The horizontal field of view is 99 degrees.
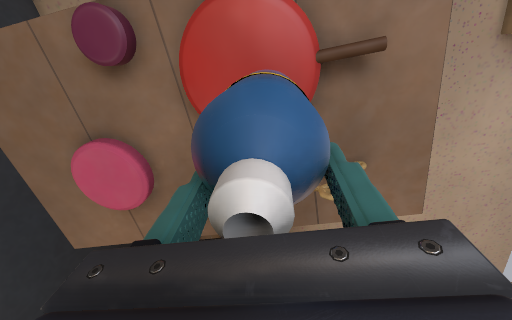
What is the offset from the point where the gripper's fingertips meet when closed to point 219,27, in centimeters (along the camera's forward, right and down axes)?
(20.6, -6.8, -22.1)

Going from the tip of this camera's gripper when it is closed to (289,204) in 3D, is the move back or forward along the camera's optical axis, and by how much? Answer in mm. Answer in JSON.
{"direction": "back", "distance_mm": 82}

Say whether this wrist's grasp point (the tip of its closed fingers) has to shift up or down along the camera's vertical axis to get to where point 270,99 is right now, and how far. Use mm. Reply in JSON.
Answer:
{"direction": "up", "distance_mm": 31}

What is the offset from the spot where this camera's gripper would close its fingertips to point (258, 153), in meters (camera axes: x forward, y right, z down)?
(-0.066, -0.007, -0.006)

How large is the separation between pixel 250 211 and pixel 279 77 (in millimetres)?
116

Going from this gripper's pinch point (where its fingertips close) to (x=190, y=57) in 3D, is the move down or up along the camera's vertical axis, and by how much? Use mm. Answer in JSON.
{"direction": "up", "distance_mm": 182}

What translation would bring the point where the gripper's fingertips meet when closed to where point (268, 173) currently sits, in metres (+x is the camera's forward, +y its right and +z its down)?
(-0.079, -0.004, 0.001)

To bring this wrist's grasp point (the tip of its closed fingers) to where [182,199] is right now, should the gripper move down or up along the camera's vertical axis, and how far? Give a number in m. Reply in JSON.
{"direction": "down", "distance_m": 0.018}

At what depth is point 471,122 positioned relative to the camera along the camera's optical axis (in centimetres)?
120.0

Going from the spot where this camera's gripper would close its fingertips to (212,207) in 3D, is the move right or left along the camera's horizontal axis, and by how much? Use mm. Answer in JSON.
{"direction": "left", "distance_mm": 22}

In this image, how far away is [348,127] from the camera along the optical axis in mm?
458

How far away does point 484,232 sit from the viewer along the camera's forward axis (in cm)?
150.2

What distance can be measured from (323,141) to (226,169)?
53 mm

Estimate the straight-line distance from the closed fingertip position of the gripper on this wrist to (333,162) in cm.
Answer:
4.8

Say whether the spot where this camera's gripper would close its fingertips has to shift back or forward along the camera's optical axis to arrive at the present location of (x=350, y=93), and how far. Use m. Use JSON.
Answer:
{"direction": "forward", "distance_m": 0.276}

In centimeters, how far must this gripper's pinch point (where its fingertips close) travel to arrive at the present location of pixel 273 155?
6.5

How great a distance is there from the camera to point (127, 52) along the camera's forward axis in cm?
40.4

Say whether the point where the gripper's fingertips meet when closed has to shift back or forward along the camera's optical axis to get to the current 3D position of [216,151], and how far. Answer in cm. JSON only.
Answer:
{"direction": "back", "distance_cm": 5.6}

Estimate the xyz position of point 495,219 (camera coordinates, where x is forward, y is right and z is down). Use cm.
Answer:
(145.1, 159.1, 39.5)

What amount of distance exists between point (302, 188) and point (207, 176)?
4.7 cm
